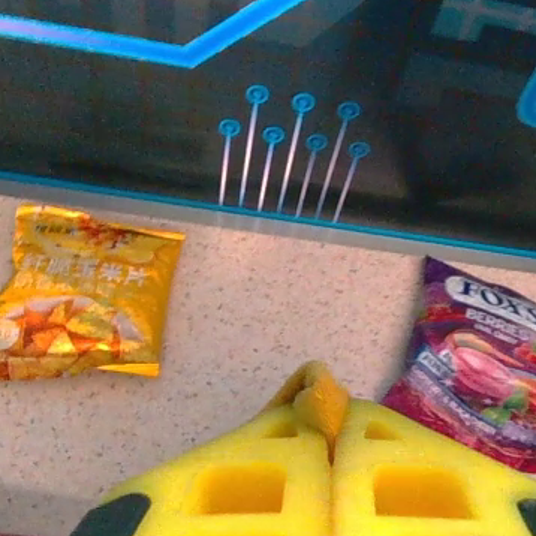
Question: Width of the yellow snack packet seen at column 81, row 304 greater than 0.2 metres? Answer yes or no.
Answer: No

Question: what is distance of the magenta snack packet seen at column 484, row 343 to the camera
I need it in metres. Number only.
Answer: 0.466

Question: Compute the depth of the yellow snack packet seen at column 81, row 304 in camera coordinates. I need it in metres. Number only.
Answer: 0.418

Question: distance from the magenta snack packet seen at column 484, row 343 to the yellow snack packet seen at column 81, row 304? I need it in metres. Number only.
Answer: 0.309

